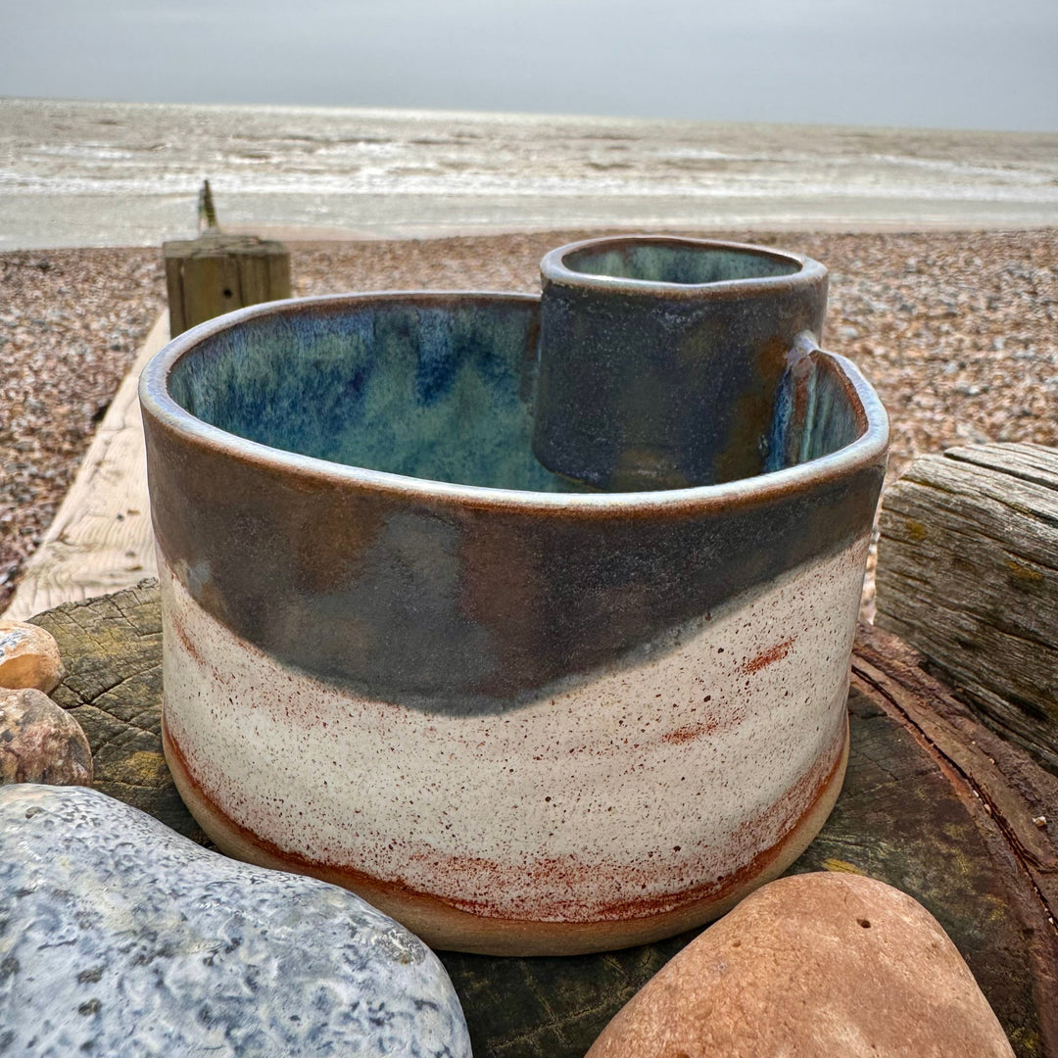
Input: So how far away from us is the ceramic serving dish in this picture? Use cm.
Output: 22.9 cm
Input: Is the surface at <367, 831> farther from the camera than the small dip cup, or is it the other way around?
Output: the small dip cup
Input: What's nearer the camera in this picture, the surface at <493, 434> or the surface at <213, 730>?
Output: the surface at <213, 730>
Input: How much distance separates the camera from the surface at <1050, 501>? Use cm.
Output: 33.5 cm
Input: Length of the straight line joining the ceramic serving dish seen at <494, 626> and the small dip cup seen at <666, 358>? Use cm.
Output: 11.3 cm
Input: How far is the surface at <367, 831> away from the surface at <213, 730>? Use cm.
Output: 3.3 cm
